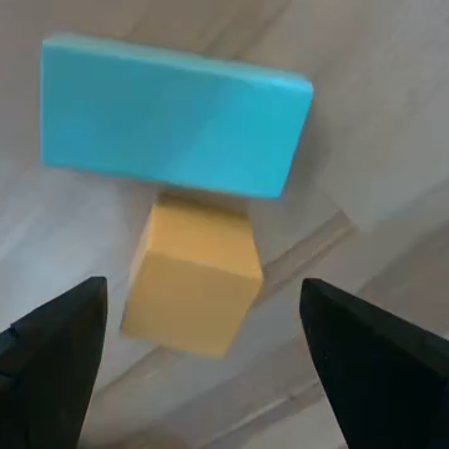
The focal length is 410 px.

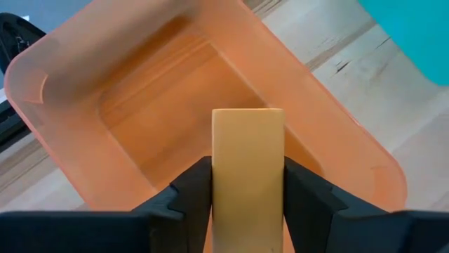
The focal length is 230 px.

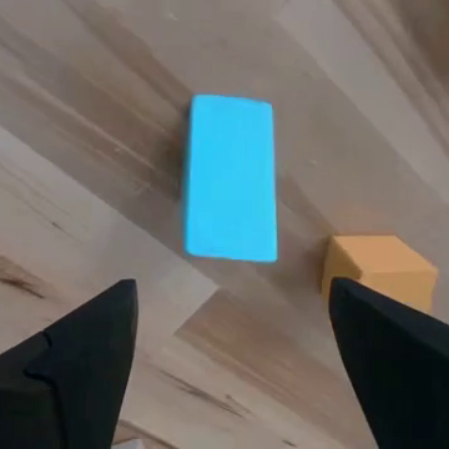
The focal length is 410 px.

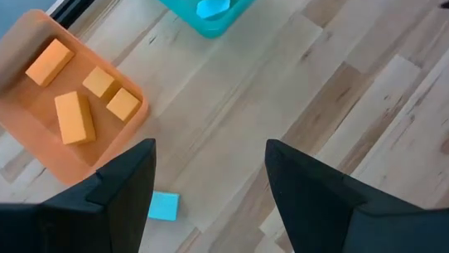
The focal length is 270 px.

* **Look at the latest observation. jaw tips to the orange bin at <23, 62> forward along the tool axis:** 25.1 cm
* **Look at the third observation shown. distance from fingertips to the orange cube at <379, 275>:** 6.3 cm
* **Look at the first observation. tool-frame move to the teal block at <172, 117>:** Left by 1.1 cm; up by 4.8 cm; back by 0.3 cm
